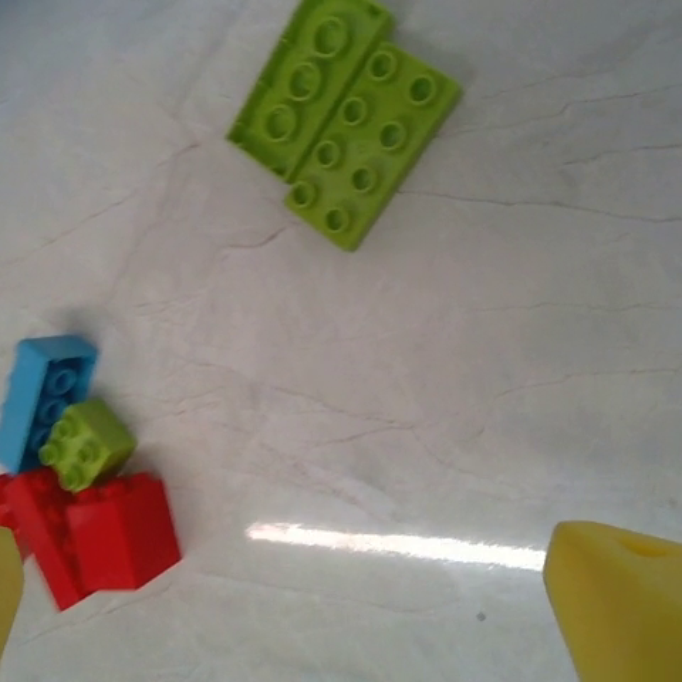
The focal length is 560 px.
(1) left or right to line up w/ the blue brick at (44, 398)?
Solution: Left.
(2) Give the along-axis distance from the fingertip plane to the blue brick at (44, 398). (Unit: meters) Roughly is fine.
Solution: Estimated 0.15 m.
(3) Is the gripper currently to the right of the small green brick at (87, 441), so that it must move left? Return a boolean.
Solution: true
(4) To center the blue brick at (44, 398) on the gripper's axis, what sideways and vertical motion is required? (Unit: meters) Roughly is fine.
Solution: It's 0.11 m left and 0.07 m down.
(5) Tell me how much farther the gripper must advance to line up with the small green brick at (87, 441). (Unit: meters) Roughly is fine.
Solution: 0.14 m from the fingertips.
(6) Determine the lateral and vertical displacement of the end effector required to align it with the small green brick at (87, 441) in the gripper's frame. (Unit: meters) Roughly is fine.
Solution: Move 0.09 m left and 0.08 m down.
